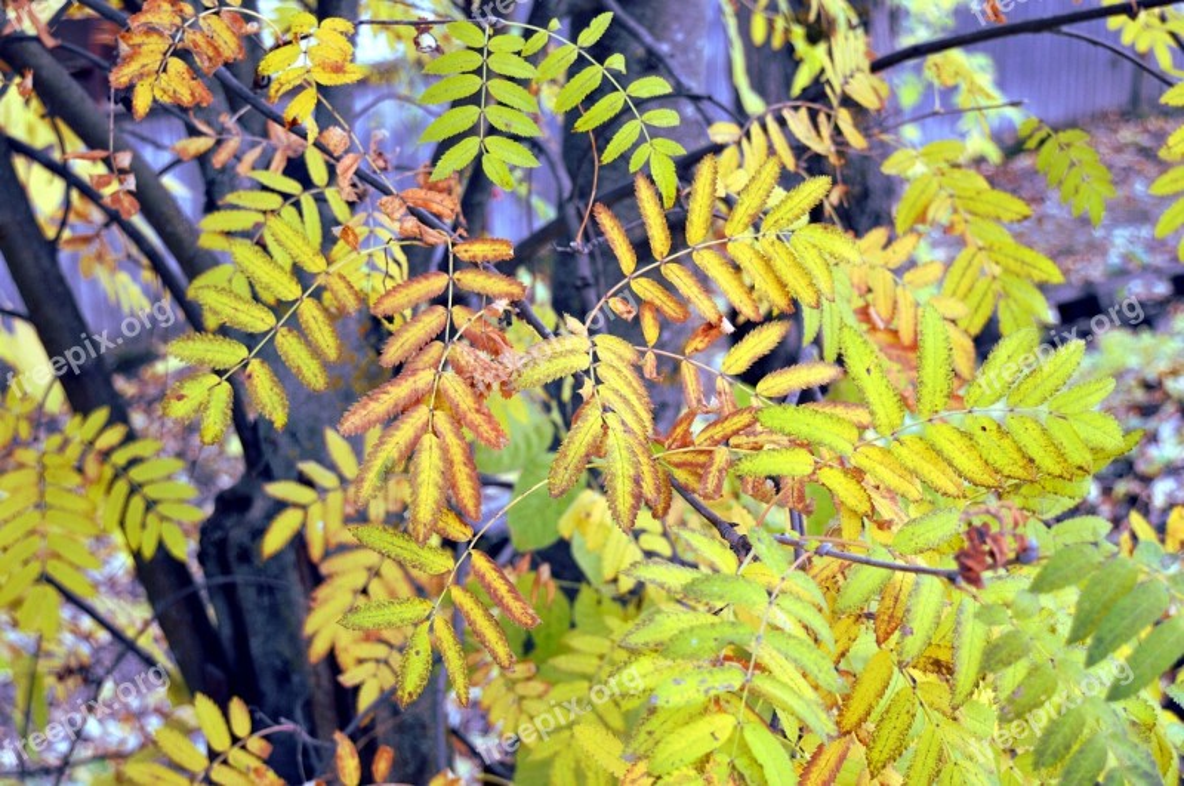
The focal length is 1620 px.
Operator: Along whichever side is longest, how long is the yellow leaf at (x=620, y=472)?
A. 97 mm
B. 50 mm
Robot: B
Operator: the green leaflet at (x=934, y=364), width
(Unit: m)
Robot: 0.015 m
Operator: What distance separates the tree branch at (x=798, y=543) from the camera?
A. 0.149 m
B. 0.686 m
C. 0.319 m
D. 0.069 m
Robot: B
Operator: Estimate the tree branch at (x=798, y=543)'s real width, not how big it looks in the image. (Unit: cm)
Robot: 0.5 cm
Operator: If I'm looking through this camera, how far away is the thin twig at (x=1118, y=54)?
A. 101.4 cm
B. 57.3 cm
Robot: A
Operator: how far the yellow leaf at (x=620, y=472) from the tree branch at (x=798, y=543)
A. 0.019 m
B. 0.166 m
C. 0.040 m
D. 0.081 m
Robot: D
